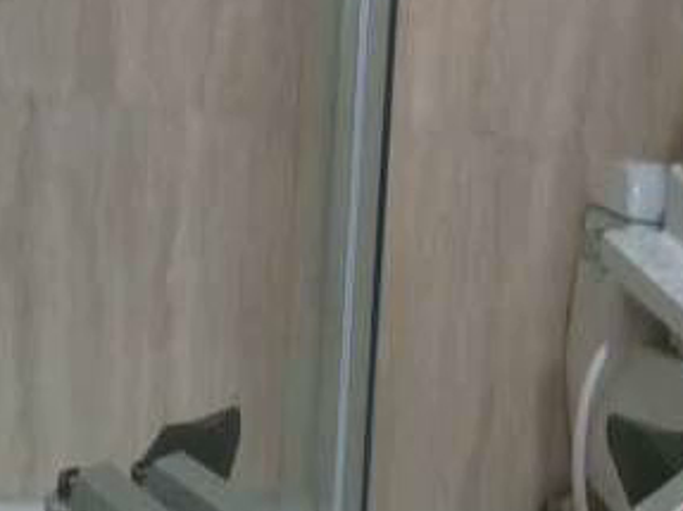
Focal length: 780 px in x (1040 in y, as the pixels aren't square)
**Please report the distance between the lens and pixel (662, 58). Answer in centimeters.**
Around 120 cm.

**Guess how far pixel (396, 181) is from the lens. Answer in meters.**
Maybe 1.16 m.

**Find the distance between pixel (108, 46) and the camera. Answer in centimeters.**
108 cm.

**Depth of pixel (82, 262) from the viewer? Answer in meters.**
1.11 m.

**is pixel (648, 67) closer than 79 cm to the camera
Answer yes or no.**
no

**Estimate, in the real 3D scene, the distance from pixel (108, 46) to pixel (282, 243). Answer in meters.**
That's roughly 0.32 m.

